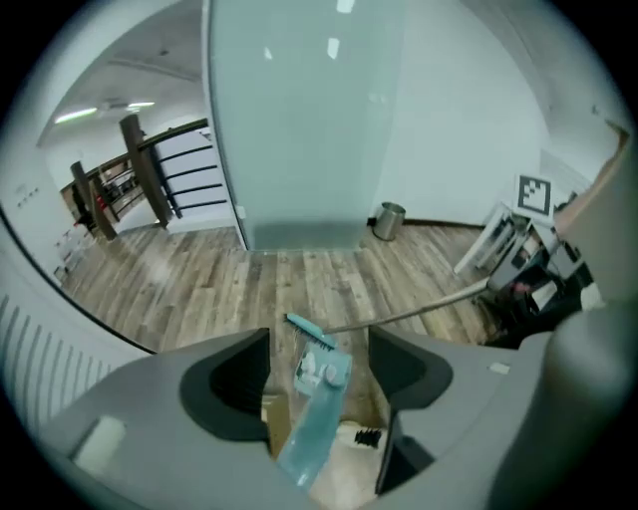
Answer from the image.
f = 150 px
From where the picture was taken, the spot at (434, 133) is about 33.7 in away.
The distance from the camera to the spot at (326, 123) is 23.4 in.
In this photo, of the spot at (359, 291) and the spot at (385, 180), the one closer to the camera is the spot at (359, 291).
